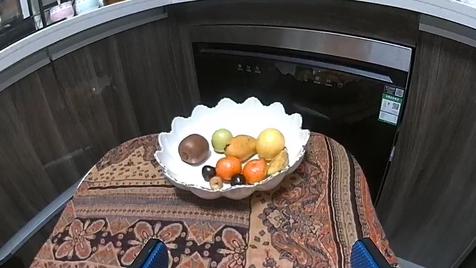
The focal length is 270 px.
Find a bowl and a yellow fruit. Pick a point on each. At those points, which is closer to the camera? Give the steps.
Bowl: at (186, 129), depth ~ 55.5 cm
Yellow fruit: at (270, 143), depth ~ 49.3 cm
Comparison: 49.3 < 55.5
Closer: yellow fruit
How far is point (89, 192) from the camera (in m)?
0.48
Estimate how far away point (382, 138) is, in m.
0.57
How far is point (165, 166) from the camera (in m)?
0.45
